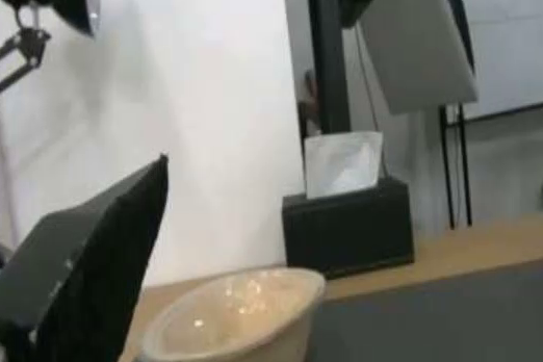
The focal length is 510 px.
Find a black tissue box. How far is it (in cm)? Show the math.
Pixel: (347, 233)
Edges: (285, 242), (410, 218)
Apparent size = √((410 − 285)² + (242 − 218)²) = 127 px
Physical size ≈ 19.4 cm
Depth = focal length × physical size / apparent size = 510 × 19.4 / 127 = 77.9 cm
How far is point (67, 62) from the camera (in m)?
0.915
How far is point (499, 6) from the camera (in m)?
2.930
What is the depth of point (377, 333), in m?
0.572
